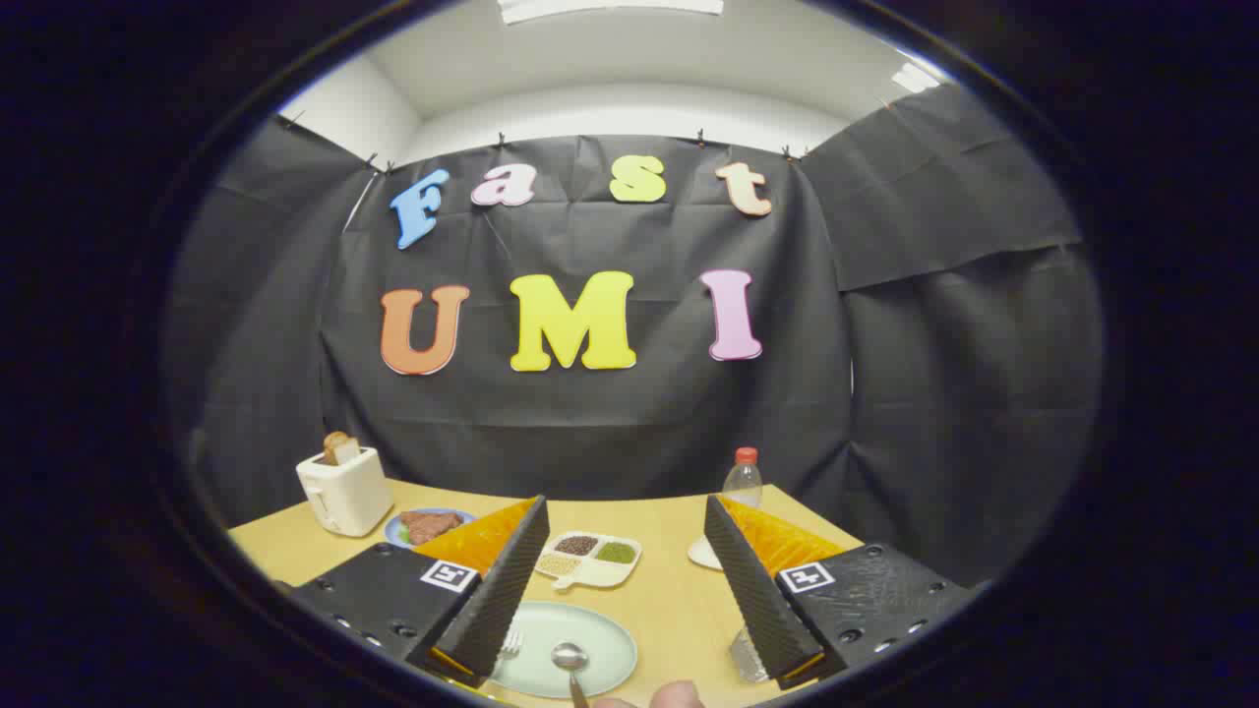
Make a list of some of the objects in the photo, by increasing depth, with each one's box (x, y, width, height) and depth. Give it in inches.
white divided dish: [535, 531, 107, 59]; 14.8 in
brown steak: [401, 512, 60, 34]; 15.3 in
clear bottle: [722, 447, 40, 60]; 16.2 in
orange letter: [381, 285, 89, 91]; 29.9 in
blue letter: [390, 169, 60, 81]; 31.1 in
yellow letter: [510, 271, 126, 101]; 33.8 in
yellow letter: [610, 155, 57, 48]; 35.5 in
orange letter: [716, 162, 55, 54]; 36.7 in

